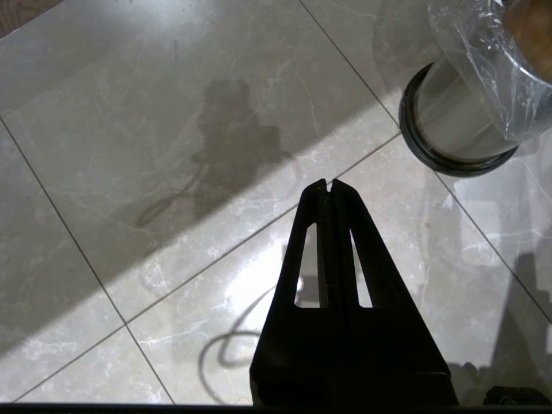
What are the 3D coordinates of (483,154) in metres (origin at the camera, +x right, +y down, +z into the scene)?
(0.344, -0.086, 0.599)

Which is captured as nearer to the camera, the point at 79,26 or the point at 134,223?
the point at 134,223

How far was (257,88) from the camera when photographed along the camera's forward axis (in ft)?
2.39

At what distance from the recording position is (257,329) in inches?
25.19

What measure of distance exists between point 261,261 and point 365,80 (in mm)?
400

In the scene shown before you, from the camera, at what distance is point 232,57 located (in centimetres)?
74.2

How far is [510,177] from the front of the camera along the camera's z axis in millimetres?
666

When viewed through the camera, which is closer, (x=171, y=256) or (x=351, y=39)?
(x=171, y=256)

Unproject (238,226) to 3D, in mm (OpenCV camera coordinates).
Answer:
(-66, 36, 676)

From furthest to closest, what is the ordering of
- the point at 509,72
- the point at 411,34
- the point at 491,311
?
the point at 411,34, the point at 491,311, the point at 509,72

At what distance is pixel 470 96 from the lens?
0.49 m

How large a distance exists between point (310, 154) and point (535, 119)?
0.38m

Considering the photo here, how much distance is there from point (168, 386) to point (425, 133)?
2.034 feet

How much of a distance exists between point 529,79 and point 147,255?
24.13 inches

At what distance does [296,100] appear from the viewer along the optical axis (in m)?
0.72

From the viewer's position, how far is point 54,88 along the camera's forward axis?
29.22 inches

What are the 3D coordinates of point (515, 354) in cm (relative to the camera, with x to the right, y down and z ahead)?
(41.1, 25.4, 61.1)

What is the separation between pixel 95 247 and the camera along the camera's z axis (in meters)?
0.68

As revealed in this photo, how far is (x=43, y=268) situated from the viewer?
26.87 inches

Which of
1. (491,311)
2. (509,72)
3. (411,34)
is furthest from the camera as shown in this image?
(411,34)

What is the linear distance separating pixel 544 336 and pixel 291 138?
1.860ft

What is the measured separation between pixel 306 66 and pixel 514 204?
46.9 centimetres
